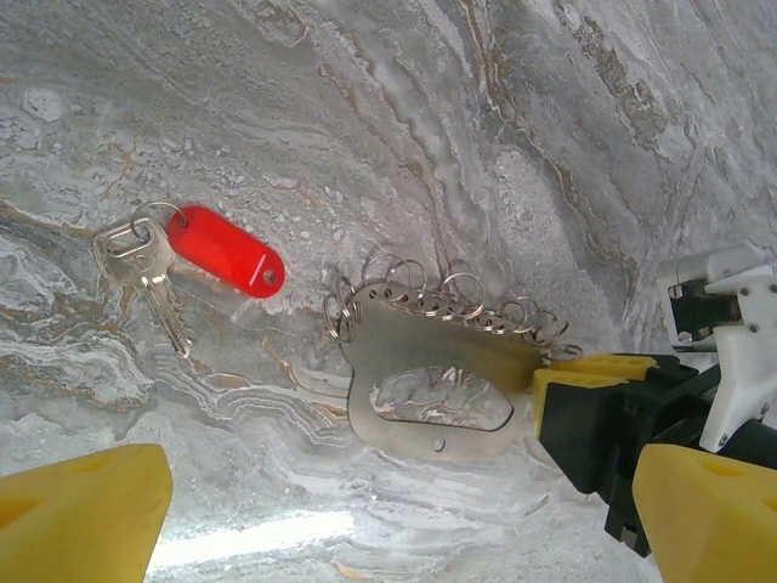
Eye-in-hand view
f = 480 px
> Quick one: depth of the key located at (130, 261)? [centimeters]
Approximately 17 cm.
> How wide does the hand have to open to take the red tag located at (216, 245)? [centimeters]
About 2 cm across.
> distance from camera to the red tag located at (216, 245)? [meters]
Around 0.18 m.
